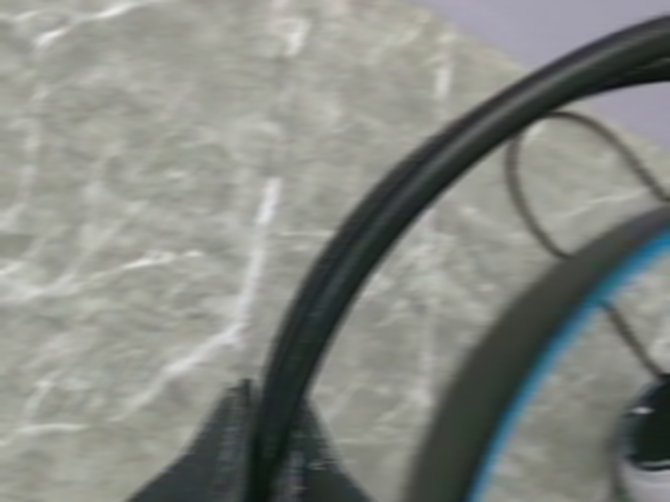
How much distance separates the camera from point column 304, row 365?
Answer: about 116 mm
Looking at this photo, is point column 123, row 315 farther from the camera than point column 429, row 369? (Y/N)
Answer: N
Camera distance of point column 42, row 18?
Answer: about 449 mm
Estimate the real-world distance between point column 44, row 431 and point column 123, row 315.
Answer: about 68 mm
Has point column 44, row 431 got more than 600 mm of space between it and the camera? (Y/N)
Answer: N
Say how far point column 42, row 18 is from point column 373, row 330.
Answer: about 243 mm
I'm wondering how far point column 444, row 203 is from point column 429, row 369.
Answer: about 106 mm
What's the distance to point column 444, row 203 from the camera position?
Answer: about 518 mm
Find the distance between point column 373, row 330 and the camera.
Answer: about 466 mm
